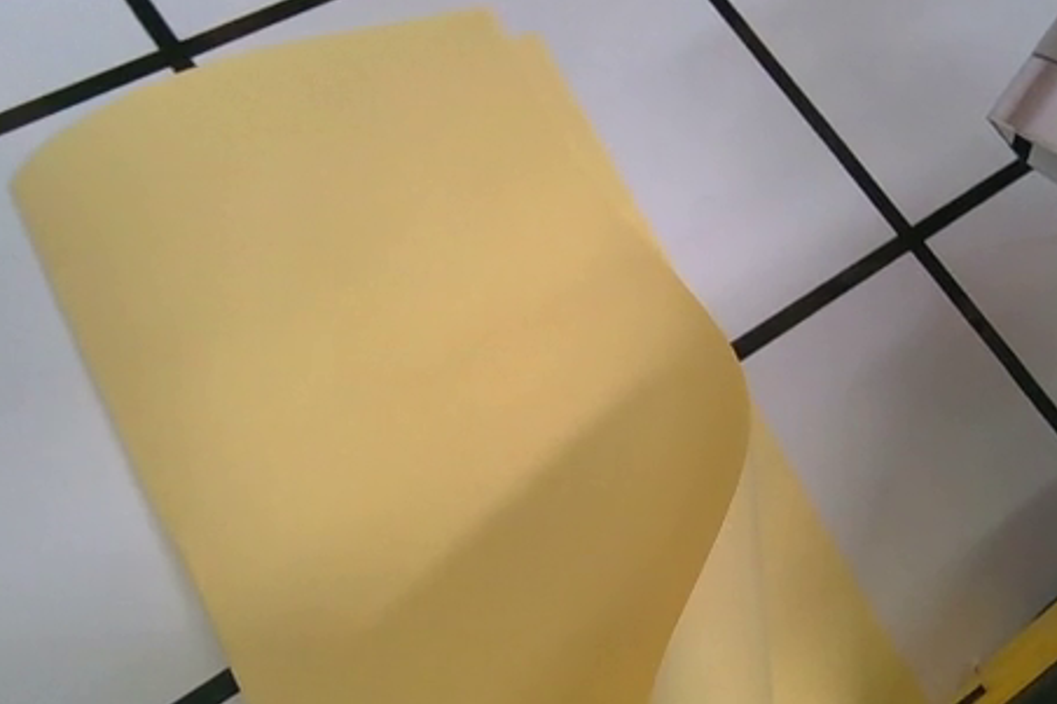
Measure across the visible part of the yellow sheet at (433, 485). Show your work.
True size ≈ 9.6 cm
Edge pixels: (204, 600), (723, 341)
Apparent size = √((723 - 204)² + (600 - 341)²) = 580 px
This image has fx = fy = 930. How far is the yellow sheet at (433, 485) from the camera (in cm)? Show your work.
Depth = focal length · true size / apparent size = 930 · 9.6 / 580 = 15.4 cm
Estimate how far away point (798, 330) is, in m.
0.172
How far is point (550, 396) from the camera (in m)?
0.158
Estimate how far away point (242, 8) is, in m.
0.168
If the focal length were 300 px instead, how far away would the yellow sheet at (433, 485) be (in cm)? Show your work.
Depth = focal length · true size / apparent size = 300 · 9.6 / 580 = 5.0 cm
